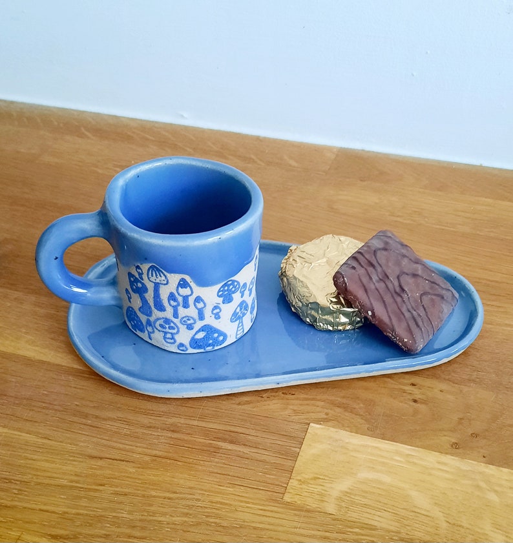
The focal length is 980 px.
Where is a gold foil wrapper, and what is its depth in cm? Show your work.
Position in the image: (318, 282)
Edge pixels: (312, 240), (327, 329)
Span in the image = √((327 - 312)² + (329 - 240)²) = 90 px
Actual span ≈ 5.4 cm
Depth = focal length · actual span / span in the image = 980 · 5.4 / 90 = 58.8 cm
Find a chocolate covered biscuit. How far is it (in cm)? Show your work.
Position in the image: (395, 291)
Edge pixels: (354, 252), (438, 328)
Span in the image = √((438 - 354)² + (328 - 252)²) = 113 px
Actual span ≈ 6.6 cm
Depth = focal length · actual span / span in the image = 980 · 6.6 / 113 = 57.2 cm
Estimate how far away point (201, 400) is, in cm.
55.4
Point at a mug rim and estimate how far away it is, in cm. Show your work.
Position in the image: (190, 237)
Edge pixels: (104, 197), (262, 202)
Span in the image = √((262 - 104)² + (202 - 197)²) = 158 px
Actual span ≈ 8.8 cm
Depth = focal length · actual span / span in the image = 980 · 8.8 / 158 = 54.6 cm
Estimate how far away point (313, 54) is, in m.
0.772
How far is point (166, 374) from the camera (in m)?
0.556
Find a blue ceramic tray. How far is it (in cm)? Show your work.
Position in the image: (261, 345)
Edge pixels: (77, 351), (478, 332)
Span in the image = √((478 - 77)² + (351 - 332)²) = 401 px
Actual span ≈ 23.3 cm
Depth = focal length · actual span / span in the image = 980 · 23.3 / 401 = 56.9 cm
